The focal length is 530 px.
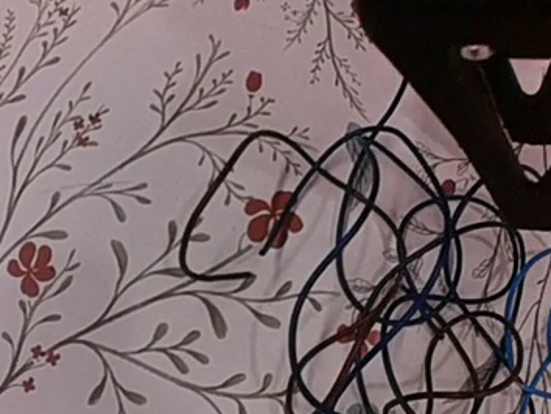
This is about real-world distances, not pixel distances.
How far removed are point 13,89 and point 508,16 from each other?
158 mm

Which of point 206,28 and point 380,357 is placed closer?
point 380,357

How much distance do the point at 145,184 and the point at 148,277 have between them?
0.030 metres

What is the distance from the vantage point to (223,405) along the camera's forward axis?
0.481ft

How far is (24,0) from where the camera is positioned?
18.2 cm

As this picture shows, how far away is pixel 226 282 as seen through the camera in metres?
0.159

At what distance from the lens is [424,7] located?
0.085m

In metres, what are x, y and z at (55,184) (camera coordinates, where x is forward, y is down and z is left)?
(0.160, -0.008, 0.070)

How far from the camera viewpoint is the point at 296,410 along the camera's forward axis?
15.0 centimetres

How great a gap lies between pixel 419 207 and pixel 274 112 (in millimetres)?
59

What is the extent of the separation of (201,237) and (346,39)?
96 millimetres

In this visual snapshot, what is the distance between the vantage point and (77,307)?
14.9 centimetres

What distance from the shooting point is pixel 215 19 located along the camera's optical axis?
191 mm

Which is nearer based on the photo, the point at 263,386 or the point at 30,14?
the point at 263,386

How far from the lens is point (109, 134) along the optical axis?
0.554 ft

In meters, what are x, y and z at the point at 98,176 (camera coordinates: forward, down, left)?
(0.164, -0.010, 0.056)

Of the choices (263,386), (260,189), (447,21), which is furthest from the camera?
(260,189)

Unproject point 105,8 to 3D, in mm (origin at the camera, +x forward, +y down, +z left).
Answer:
(186, -76, 63)

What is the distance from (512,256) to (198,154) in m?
0.113

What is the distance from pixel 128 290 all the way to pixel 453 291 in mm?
105

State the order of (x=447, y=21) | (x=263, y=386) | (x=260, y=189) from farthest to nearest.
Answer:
(x=260, y=189) > (x=263, y=386) > (x=447, y=21)

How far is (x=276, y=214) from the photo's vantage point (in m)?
0.169

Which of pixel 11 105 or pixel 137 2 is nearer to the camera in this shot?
pixel 11 105
